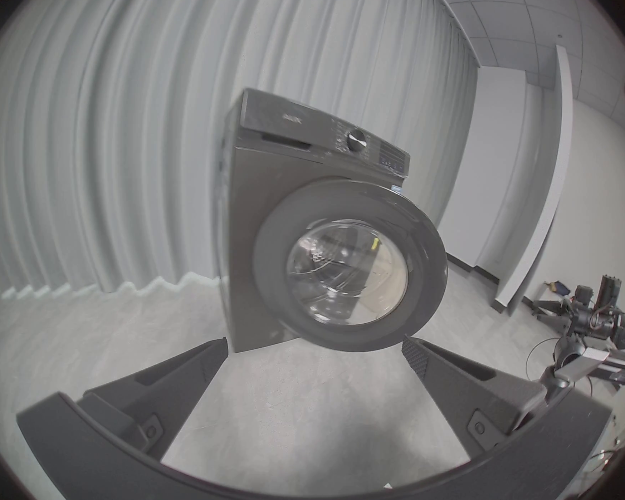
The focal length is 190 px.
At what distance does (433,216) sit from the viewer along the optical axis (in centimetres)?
210.3

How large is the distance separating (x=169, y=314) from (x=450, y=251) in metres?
3.069

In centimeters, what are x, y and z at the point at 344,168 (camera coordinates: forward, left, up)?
(47.2, -8.7, 22.1)

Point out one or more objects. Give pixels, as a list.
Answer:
- open door (346, 273)

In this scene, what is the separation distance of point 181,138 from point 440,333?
1725 millimetres

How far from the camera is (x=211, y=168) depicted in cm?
70.4

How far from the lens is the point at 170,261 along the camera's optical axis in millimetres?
796

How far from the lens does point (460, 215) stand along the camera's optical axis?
2095 millimetres

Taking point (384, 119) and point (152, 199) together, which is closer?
point (152, 199)

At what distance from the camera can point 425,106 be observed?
1.176 m

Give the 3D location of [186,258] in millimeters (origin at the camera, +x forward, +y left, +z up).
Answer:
(884, 677, -46)

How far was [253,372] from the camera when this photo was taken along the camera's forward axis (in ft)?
1.958

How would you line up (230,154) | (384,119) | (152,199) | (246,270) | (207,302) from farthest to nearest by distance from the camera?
1. (384,119)
2. (207,302)
3. (152,199)
4. (246,270)
5. (230,154)

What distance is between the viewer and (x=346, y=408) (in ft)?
1.765

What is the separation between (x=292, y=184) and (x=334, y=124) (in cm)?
18.4

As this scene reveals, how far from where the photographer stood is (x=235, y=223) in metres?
0.407

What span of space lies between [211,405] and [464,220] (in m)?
3.023

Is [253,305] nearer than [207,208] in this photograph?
Yes
